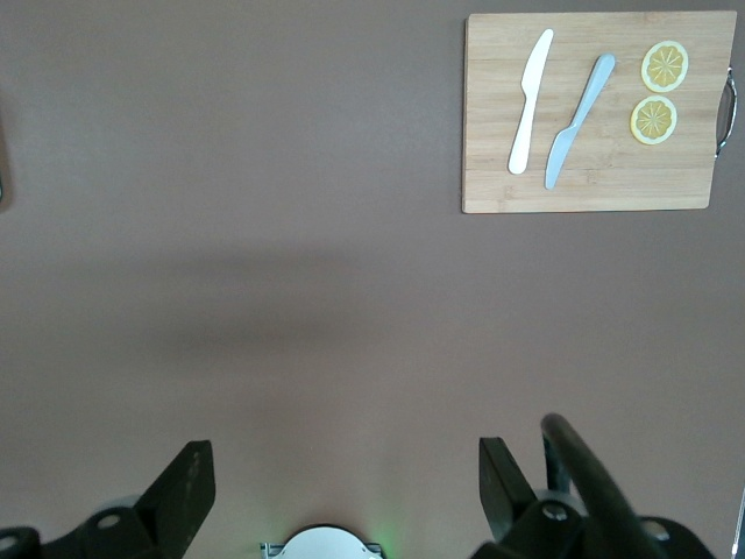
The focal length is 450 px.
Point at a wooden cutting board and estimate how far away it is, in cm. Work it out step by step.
Location: (617, 172)
Opposite edges: (465, 112), (717, 112)
Size in the image = 717 − 465 = 252 px
True size ≈ 32.2 cm
Depth = focal length × true size ÷ size in the image = 450 × 32.2 ÷ 252 = 57.5 cm
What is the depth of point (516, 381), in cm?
64.8
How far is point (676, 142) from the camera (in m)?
0.57
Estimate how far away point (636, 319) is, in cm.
63.2
